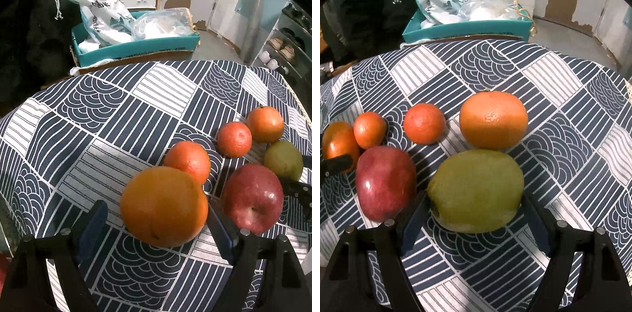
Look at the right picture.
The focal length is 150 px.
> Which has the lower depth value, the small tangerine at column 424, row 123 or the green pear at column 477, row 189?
the green pear
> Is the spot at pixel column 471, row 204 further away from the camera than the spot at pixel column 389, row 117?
no
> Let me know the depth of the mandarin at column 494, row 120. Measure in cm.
11.2 cm
